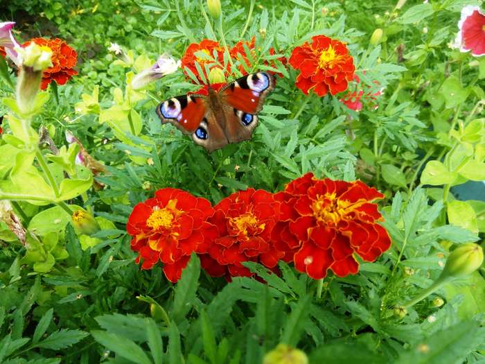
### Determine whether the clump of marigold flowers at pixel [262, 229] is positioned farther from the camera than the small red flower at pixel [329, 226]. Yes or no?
yes

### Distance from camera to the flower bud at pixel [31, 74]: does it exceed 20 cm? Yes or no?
yes

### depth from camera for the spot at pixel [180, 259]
Looks like 28.4 cm.

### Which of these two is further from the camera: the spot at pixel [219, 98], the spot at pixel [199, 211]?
The spot at pixel [219, 98] is further.

